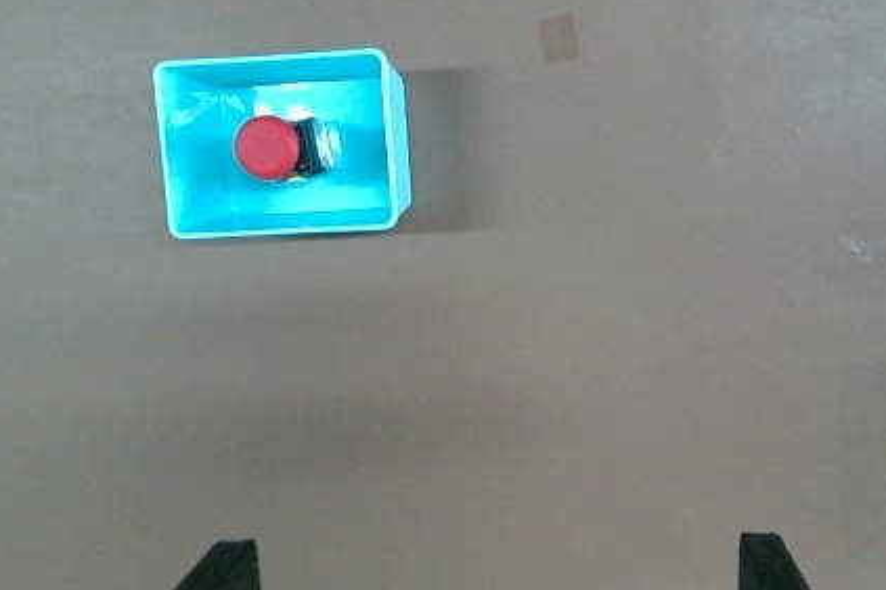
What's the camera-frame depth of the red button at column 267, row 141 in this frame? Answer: About 0.484 m
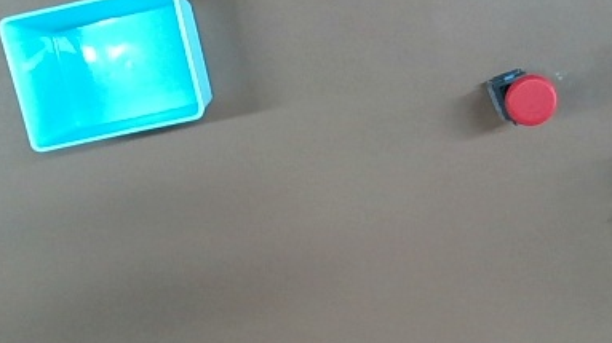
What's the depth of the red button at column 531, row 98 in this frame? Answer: About 0.465 m
